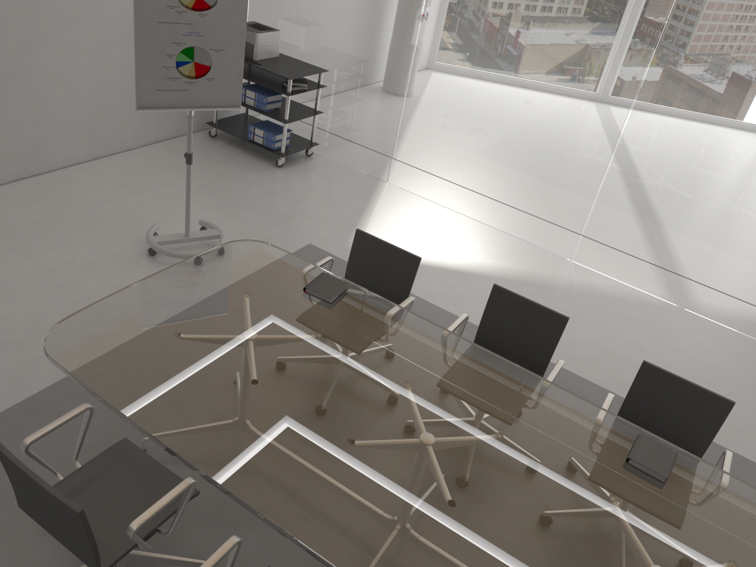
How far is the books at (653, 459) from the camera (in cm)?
262.7
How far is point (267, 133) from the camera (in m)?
6.162
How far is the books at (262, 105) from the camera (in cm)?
613.4
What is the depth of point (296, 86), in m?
5.930
